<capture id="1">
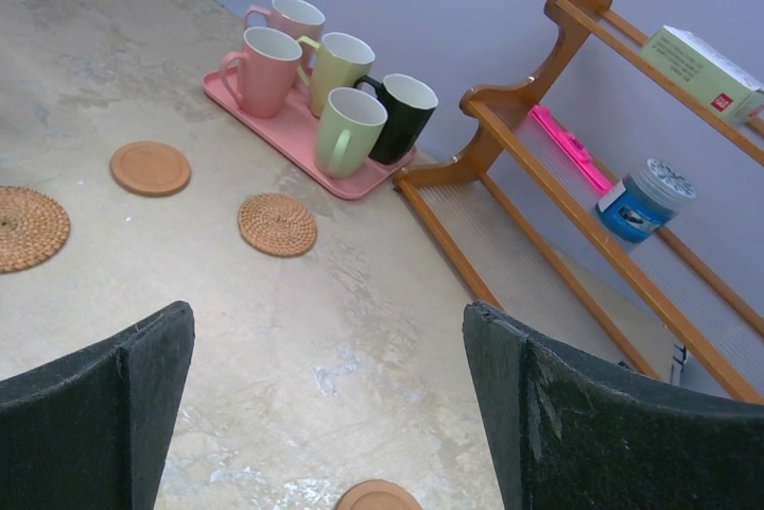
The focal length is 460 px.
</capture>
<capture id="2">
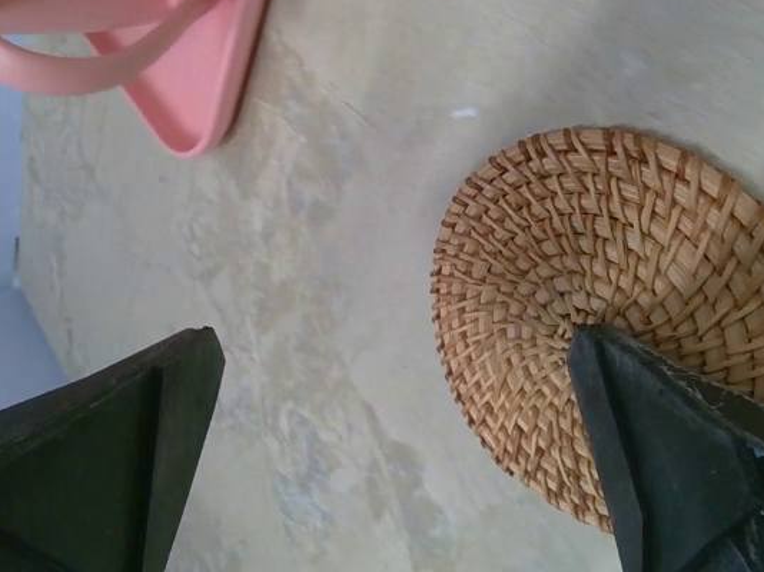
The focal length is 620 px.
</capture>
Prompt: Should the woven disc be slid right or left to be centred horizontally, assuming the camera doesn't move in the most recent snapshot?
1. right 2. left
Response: 2.

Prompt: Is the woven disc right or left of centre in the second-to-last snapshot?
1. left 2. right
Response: 1.

